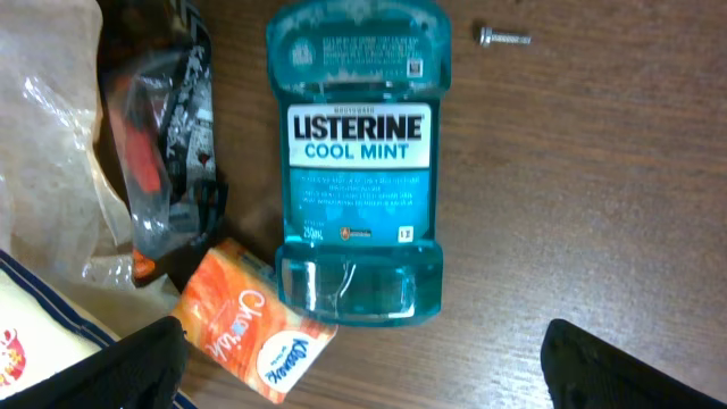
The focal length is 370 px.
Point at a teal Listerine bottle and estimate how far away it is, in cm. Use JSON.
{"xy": [359, 51], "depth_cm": 13.4}
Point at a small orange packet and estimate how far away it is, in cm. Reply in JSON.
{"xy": [266, 342], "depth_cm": 18.0}
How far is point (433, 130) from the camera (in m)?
0.14
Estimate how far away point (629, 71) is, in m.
0.16
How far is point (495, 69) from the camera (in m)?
0.17
